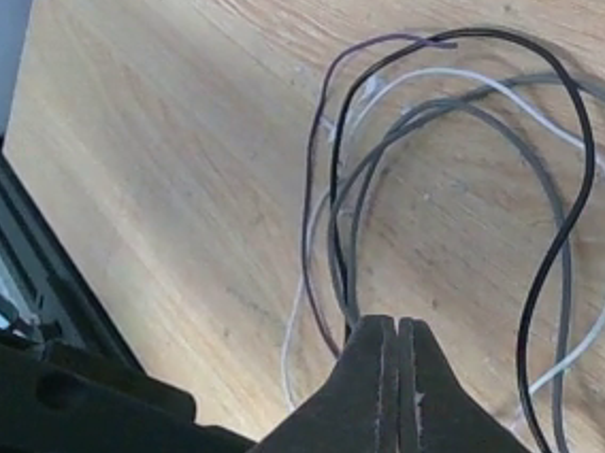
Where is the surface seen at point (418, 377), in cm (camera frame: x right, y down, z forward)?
(1.5, 2.0, 11.0)

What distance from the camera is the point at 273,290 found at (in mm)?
375

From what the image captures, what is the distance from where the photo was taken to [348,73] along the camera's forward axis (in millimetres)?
338

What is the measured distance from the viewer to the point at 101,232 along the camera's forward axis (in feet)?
1.747

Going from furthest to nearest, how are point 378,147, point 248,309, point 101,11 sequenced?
1. point 101,11
2. point 248,309
3. point 378,147

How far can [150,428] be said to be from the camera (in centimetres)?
17.4

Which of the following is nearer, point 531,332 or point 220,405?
point 531,332

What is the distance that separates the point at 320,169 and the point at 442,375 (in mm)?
245

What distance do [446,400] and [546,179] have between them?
165 mm

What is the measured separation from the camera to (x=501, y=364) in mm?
266

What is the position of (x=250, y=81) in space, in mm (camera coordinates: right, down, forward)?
(-23, -67, 398)

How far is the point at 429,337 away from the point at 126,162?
0.398m

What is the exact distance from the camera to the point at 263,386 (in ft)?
1.249

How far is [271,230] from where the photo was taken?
0.379 m

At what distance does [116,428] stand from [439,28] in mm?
187

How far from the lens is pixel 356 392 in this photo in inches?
4.12

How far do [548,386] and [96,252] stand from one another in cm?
35.2

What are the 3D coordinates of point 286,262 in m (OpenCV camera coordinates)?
(-0.006, 0.016, 0.368)

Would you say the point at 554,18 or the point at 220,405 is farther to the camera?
the point at 220,405

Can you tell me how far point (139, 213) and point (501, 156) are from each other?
27.1cm

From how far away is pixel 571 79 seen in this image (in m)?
0.240

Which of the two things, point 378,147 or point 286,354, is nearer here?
point 378,147

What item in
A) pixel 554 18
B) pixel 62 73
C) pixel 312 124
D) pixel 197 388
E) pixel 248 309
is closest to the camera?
pixel 554 18
